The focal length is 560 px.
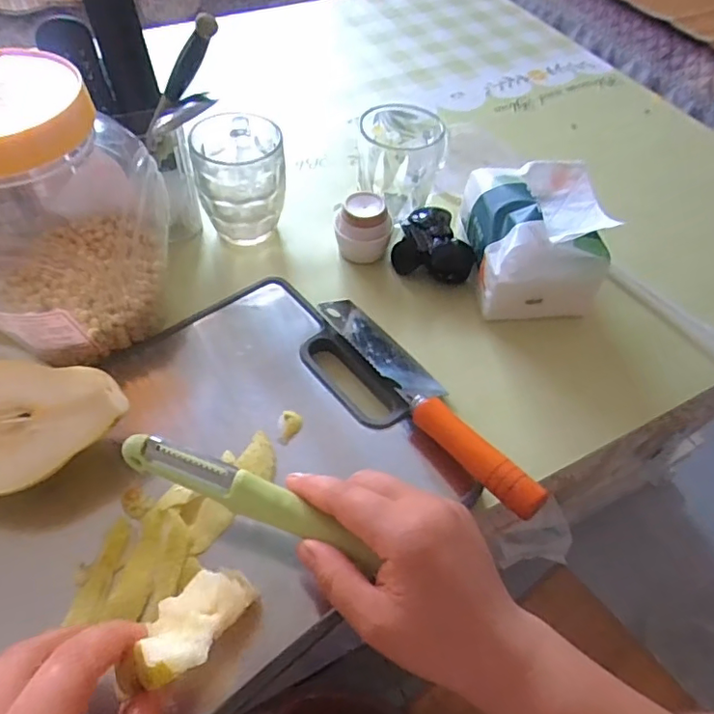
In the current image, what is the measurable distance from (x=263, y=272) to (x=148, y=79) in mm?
195

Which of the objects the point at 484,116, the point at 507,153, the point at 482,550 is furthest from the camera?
the point at 484,116

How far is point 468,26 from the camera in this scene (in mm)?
818

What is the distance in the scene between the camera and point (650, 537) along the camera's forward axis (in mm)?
879

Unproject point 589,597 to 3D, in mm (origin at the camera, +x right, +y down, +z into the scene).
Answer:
(243, 252, 584)

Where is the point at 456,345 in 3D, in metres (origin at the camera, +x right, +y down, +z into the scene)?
(0.080, -0.009, 0.445)

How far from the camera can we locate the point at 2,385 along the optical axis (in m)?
0.333

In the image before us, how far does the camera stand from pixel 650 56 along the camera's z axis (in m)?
1.043

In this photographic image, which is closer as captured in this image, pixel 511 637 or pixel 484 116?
pixel 511 637

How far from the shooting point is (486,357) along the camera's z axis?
0.440 m

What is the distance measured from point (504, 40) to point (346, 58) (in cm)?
22.8

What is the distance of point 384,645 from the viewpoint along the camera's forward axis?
0.263 metres

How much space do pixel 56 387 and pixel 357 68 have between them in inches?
24.01

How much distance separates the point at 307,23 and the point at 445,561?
2.664 feet

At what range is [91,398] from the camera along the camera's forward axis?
1.097 feet

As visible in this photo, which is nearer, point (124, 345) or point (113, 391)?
point (113, 391)

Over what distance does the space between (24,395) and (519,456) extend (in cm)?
32.5

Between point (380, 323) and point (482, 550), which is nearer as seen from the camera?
point (482, 550)

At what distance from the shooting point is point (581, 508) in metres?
0.934

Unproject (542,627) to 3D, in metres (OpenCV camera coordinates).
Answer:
(0.096, 0.140, 0.289)

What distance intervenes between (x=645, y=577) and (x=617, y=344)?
2.010 ft

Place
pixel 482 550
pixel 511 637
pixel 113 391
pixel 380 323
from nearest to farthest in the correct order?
1. pixel 511 637
2. pixel 482 550
3. pixel 113 391
4. pixel 380 323

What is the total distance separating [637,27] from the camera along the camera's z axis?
1.049m
